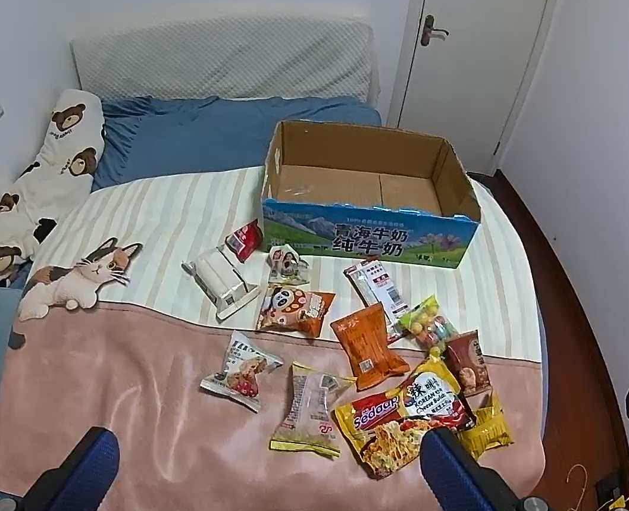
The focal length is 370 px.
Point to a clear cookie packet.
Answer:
[241, 373]

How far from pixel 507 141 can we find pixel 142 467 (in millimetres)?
2703

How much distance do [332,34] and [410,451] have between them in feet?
6.142

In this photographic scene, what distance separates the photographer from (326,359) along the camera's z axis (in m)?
0.463

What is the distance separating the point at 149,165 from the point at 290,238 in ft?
3.731

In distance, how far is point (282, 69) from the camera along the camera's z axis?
1.773 m

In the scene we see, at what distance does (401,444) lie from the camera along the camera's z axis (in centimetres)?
37.6

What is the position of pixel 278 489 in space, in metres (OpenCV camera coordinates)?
(-0.037, 0.268, 0.355)

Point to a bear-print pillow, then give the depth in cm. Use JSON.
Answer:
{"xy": [46, 185], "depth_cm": 112.5}

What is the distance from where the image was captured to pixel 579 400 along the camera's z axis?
4.193ft

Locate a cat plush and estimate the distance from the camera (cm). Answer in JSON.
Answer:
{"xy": [76, 281], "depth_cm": 47.8}

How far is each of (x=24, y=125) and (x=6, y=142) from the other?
160 millimetres

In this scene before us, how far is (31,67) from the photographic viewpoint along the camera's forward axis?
114.9 centimetres

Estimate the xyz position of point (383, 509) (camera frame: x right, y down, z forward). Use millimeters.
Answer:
(92, 297, 354)

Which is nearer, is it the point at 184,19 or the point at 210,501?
the point at 210,501

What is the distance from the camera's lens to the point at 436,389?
420 millimetres

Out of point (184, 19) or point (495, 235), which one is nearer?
point (495, 235)

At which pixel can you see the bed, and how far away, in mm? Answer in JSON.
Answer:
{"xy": [159, 453], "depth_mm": 358}

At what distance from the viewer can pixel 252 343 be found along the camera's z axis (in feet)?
1.508

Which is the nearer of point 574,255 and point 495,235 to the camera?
point 495,235

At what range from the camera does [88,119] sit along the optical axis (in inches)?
53.75
